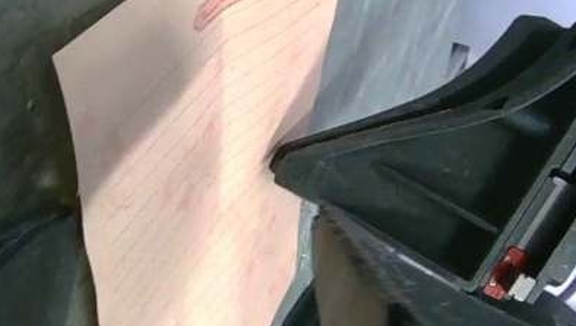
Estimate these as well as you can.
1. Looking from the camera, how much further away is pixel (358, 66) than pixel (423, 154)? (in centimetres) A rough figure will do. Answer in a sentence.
Pixel (358, 66) sits deeper in the scene than pixel (423, 154), by 10 centimeters.
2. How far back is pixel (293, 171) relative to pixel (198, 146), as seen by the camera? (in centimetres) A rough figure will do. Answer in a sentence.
Compared with pixel (198, 146), pixel (293, 171) is farther from the lens by 4 centimeters.
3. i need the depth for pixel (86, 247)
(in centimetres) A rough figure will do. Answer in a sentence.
Measured from the camera, pixel (86, 247) is 15 centimeters away.
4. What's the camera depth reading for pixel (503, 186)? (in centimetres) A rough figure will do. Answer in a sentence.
From the viewpoint of this photo, pixel (503, 186) is 22 centimeters away.
